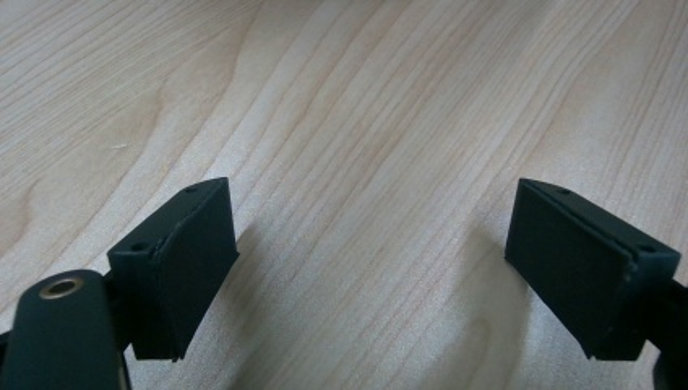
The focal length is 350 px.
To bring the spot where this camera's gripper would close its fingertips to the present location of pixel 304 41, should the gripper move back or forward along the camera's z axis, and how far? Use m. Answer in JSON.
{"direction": "forward", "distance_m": 0.028}

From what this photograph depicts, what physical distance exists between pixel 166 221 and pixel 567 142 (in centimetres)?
12.5

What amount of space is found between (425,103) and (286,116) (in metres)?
0.05

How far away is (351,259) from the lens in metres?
0.10

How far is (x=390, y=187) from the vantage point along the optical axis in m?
0.11

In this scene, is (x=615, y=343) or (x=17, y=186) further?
(x=17, y=186)

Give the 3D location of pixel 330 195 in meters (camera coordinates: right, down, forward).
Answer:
(-0.004, 0.000, 0.111)

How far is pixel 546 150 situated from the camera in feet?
0.39

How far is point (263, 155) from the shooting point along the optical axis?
117mm

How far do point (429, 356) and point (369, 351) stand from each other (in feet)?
0.05

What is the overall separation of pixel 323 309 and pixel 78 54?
13.7 cm

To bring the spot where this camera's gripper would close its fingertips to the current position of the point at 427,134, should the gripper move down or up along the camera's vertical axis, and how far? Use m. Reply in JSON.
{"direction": "up", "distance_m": 0.023}

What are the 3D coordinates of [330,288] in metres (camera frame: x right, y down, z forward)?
(-0.004, 0.026, 0.099)

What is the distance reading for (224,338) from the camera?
93 millimetres

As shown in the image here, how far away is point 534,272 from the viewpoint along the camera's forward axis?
3.21 inches

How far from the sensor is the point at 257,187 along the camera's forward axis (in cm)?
11.2

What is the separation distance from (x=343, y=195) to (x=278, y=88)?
0.163 feet

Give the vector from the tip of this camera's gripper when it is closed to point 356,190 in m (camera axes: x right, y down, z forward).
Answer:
(-0.006, -0.003, 0.000)

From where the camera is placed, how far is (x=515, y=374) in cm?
9.0

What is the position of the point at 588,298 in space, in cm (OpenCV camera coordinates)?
(4.6, 1.9, 6.5)

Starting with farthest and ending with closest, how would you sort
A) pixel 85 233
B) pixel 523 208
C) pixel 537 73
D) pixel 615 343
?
pixel 537 73 → pixel 85 233 → pixel 523 208 → pixel 615 343

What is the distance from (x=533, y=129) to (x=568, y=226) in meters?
0.07

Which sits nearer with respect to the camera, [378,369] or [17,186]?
[378,369]

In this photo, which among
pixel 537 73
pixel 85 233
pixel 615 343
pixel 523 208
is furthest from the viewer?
pixel 537 73

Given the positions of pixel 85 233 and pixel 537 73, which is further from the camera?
pixel 537 73

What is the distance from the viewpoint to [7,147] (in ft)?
0.39

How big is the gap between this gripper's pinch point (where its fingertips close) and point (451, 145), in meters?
0.03
